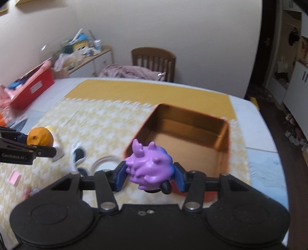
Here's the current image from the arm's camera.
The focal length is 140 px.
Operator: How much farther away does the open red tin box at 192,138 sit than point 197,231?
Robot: 31.6 centimeters
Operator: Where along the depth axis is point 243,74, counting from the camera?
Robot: 101.2 centimeters
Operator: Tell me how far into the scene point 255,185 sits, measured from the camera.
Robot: 24.8 centimeters
